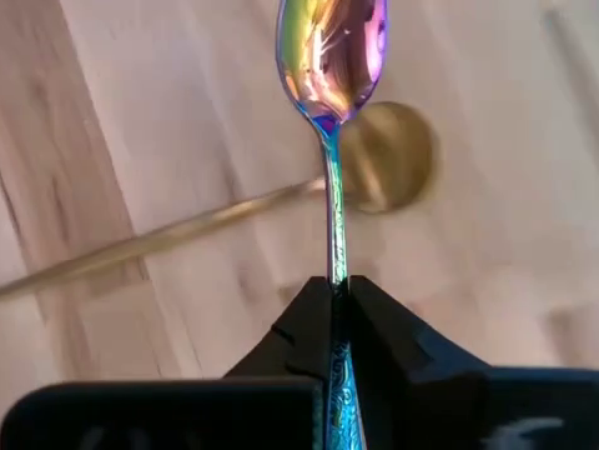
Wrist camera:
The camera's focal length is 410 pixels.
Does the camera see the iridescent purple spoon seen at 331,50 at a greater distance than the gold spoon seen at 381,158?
nope
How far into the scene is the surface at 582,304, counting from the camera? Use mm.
158
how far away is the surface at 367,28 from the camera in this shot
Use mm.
109
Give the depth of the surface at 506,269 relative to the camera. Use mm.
159
